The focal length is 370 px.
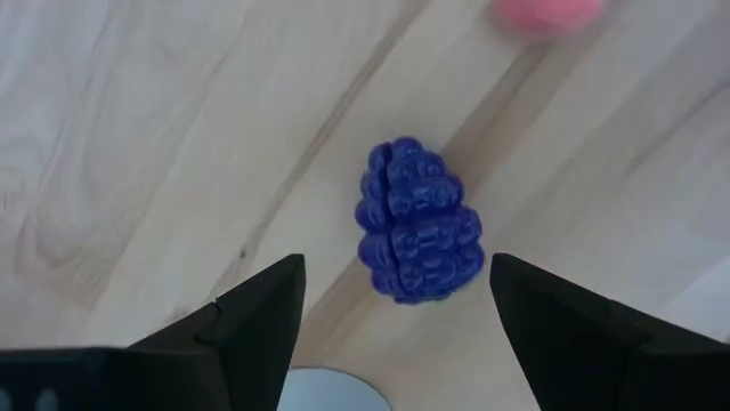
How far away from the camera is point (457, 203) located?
5.36 inches

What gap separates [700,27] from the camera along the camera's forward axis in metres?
0.139

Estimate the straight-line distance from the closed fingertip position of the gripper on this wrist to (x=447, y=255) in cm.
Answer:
3.2

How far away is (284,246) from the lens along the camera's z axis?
0.594 feet

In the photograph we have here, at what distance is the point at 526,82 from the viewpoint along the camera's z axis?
149 mm

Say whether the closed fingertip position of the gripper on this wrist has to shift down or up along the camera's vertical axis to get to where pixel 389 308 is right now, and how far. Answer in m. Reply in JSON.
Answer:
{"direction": "down", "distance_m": 0.033}

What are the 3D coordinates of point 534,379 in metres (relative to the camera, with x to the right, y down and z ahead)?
(0.039, 0.040, 0.085)

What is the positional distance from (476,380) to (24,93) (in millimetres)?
261

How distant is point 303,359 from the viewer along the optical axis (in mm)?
207

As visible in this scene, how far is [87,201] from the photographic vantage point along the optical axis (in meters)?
0.177

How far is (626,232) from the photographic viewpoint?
17.0cm

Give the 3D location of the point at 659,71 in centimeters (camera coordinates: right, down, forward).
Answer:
(11.6, -5.5, 14.5)

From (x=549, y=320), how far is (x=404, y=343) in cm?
13.2

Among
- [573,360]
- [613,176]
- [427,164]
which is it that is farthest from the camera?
[613,176]

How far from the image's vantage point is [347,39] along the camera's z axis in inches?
5.73

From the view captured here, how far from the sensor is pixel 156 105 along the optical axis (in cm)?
15.8

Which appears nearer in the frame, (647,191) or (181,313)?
(647,191)

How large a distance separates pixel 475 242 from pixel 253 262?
109 mm

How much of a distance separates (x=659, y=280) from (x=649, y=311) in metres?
0.018

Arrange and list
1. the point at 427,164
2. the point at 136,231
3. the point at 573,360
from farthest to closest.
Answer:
the point at 136,231, the point at 427,164, the point at 573,360

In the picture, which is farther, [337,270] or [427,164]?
[337,270]

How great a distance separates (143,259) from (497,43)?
19.4cm

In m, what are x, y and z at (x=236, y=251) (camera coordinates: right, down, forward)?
(-0.065, 0.021, 0.183)

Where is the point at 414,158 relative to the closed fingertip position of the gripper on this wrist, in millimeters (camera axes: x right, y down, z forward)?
(7, -38, 28)

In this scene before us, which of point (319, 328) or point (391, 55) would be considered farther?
point (319, 328)

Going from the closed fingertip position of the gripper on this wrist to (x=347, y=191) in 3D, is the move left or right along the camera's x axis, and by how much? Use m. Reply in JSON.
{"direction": "left", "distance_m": 0.020}

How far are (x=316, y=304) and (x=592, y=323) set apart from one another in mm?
147
